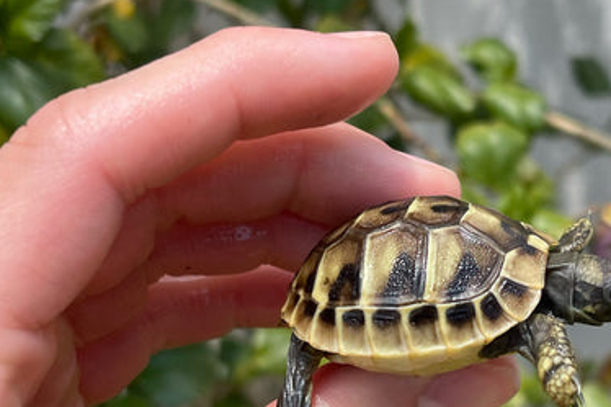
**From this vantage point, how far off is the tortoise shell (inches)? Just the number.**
7.9

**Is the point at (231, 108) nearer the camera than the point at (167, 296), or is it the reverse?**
point at (231, 108)

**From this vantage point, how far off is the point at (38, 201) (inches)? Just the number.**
7.2

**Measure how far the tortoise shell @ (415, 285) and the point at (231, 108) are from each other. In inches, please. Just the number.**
1.7

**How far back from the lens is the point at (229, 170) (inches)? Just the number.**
8.9

